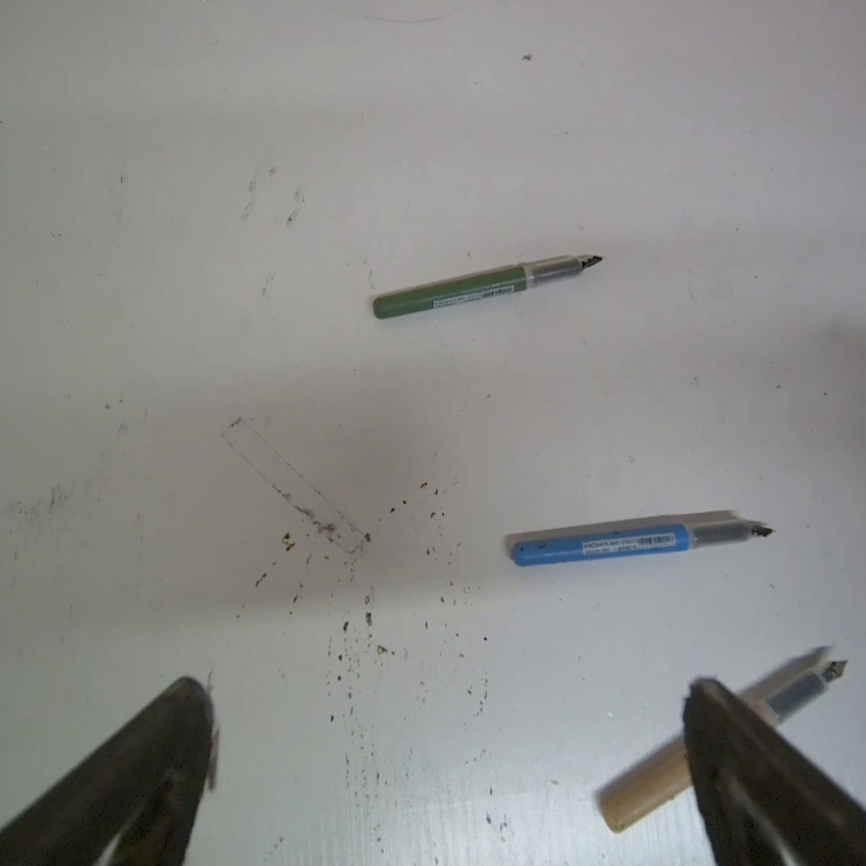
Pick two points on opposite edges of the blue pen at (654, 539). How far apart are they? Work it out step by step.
Physical size ≈ 12.3 cm
Endpoints: (511, 553), (771, 529)
Size in pixels = sqrt((771 - 511)^2 + (553 - 529)^2) = 261 px
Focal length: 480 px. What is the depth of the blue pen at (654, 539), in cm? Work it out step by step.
Depth = focal length * physical size / size in pixels = 480 * 12.3 / 261 = 22.6 cm
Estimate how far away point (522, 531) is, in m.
0.23
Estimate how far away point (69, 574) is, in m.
0.22
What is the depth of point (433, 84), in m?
0.29
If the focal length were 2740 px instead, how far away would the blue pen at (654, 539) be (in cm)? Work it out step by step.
Depth = focal length * physical size / size in pixels = 2740 * 12.3 / 261 = 129.1 cm
